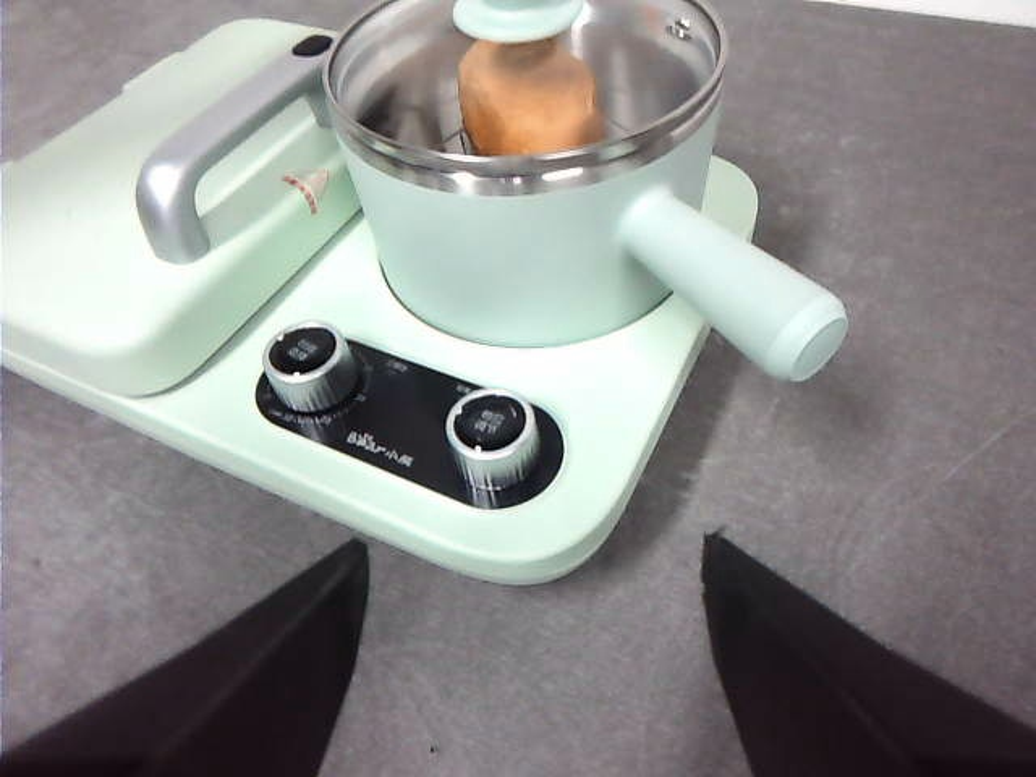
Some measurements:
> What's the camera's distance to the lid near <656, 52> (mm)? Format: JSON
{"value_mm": 316}
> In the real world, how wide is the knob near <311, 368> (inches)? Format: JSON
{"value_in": 1.3}
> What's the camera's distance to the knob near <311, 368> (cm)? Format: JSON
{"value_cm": 28.6}
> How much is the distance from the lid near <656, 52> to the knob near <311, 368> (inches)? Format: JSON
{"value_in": 7.8}
